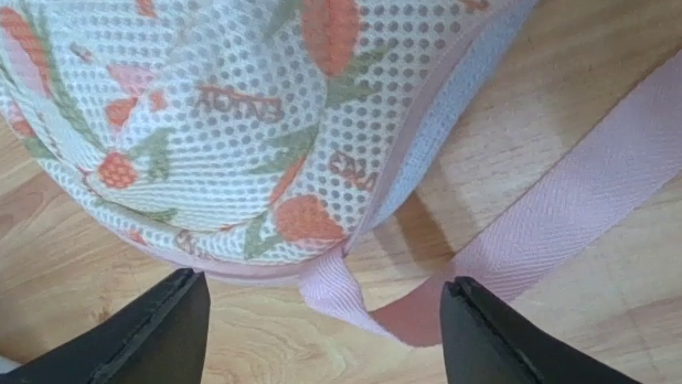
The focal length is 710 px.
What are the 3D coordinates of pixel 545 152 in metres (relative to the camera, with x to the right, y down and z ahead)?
(0.051, -0.010, 0.179)

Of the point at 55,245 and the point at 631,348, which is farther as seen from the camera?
the point at 55,245

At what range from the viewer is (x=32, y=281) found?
321 mm

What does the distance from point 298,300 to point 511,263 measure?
79mm

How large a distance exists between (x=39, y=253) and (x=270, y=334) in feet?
0.40

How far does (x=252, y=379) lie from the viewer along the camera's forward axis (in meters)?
0.28

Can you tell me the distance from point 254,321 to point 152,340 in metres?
0.16

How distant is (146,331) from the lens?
105 millimetres

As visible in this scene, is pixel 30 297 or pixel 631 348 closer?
pixel 631 348

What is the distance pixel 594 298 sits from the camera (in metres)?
0.19

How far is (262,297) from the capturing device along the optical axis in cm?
25.2

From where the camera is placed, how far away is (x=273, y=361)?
0.27 metres

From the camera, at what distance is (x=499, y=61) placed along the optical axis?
171 millimetres

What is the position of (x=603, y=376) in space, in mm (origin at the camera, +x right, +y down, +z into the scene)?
(33, 23, 90)

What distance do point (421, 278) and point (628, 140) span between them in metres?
0.07

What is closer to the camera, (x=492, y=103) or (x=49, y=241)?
(x=492, y=103)

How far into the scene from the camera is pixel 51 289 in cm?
31.6
